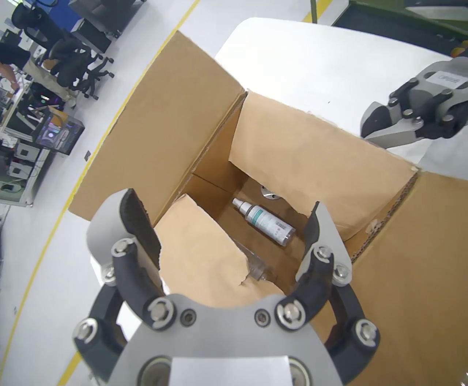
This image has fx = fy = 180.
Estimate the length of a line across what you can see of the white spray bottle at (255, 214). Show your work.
Real size ≈ 14.0 cm
Edge pixels: (233, 200), (290, 238)
Size in the image = √((290 - 233)² + (238 - 200)²) = 69 px
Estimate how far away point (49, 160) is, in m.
2.608
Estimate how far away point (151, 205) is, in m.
0.285
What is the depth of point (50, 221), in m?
2.178
